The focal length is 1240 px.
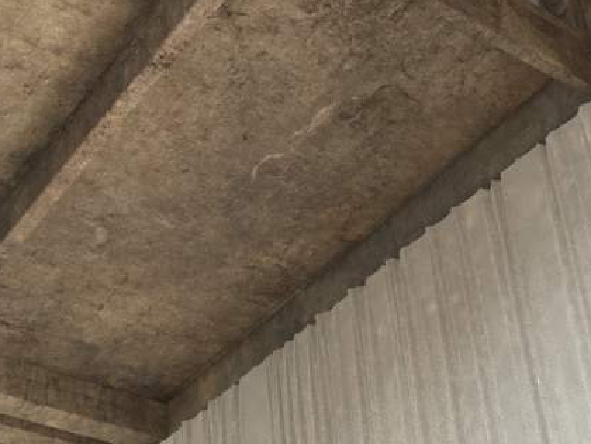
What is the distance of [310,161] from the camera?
12588 mm

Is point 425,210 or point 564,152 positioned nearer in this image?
point 564,152

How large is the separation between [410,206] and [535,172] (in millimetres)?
1926

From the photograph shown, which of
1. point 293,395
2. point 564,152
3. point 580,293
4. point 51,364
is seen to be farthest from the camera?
point 51,364

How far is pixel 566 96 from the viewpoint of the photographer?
11.8 metres

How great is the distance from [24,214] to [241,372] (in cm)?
390

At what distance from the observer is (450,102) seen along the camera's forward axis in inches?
477

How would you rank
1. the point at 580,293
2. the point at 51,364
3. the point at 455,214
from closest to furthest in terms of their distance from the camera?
the point at 580,293 < the point at 455,214 < the point at 51,364

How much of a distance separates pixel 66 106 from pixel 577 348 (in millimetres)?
5116

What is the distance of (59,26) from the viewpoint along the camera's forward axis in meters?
10.9

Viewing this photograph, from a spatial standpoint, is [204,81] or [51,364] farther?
[51,364]

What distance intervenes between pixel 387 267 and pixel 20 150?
3.85 metres

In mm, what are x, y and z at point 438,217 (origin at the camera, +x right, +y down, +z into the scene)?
(1426, -25, 12701)

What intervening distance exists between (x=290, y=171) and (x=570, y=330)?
11.6 feet

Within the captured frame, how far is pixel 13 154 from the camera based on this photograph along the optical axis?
1212 centimetres

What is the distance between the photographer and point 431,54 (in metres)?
11.6

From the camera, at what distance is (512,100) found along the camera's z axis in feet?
40.0

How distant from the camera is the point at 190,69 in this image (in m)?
11.5

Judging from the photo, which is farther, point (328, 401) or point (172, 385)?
point (172, 385)

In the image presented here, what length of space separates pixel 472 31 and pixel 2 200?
5035 millimetres

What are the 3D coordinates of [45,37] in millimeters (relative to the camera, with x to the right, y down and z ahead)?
(-2185, -1594, 11017)

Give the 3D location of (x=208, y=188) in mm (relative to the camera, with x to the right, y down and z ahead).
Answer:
(-886, -336, 12770)

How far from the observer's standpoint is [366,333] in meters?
12.7
